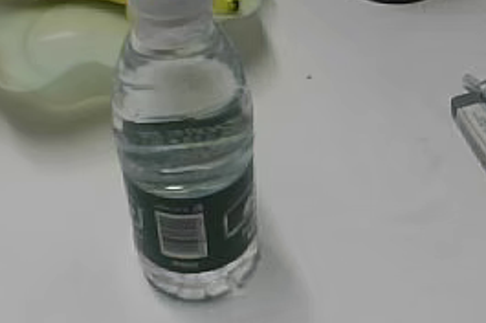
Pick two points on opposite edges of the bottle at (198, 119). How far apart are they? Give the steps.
Real span ~ 5.5 cm
Edge pixels: (114, 127), (252, 114)
Span in pixels = sqrt((252 - 114)**2 + (127 - 114)**2) = 139 px
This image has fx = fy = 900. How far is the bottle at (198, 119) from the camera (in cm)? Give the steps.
Distance = focal length * real span / span in pixels = 900 * 5.5 / 139 = 35.6 cm
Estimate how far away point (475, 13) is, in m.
0.551
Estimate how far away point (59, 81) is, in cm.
47.9
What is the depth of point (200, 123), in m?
0.341
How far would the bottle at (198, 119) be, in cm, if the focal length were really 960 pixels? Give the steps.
Distance = focal length * real span / span in pixels = 960 * 5.5 / 139 = 38.0 cm
